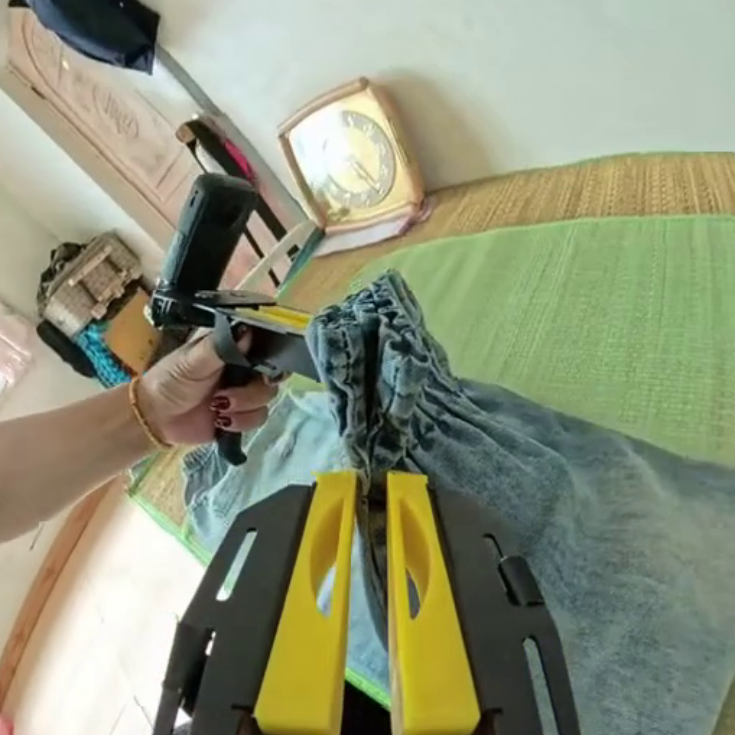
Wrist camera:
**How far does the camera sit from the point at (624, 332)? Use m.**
It's 0.34 meters away.

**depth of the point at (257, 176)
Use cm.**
103 centimeters from the camera.

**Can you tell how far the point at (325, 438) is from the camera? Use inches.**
Roughly 17 inches from the viewpoint.

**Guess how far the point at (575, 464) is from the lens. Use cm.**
That's 27 centimeters.

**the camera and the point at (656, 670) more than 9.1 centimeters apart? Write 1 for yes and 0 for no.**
1

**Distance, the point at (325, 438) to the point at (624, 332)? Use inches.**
roughly 12 inches

